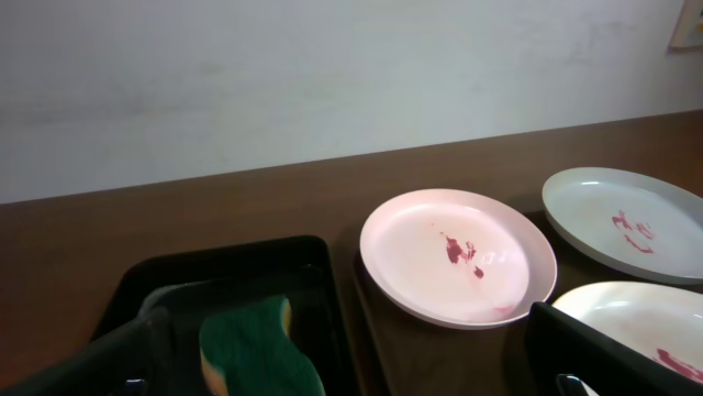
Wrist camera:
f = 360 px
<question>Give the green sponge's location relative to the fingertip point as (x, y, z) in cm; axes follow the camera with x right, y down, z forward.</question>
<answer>(-6.7, 8.0, 15.1)</answer>
